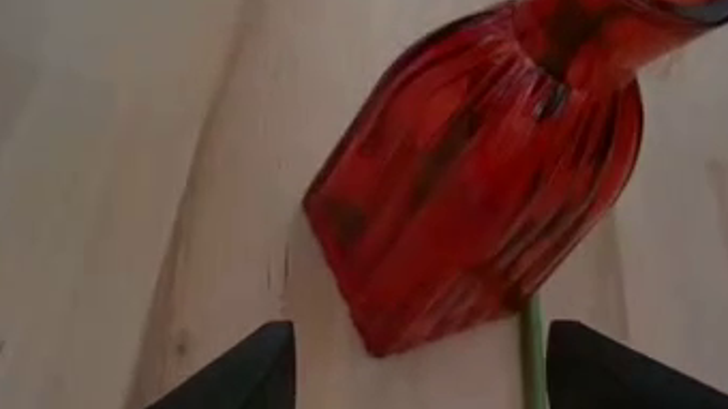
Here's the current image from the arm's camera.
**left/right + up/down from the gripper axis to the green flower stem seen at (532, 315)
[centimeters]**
The sideways and vertical offset from the gripper's axis to the green flower stem seen at (532, 315) is 3.9 cm right and 3.5 cm down.

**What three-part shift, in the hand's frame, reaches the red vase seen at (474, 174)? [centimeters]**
To get to the red vase: 1.2 cm right, 2.0 cm up and 3.7 cm forward.

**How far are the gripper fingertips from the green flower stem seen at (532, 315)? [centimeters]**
9.9 cm away.

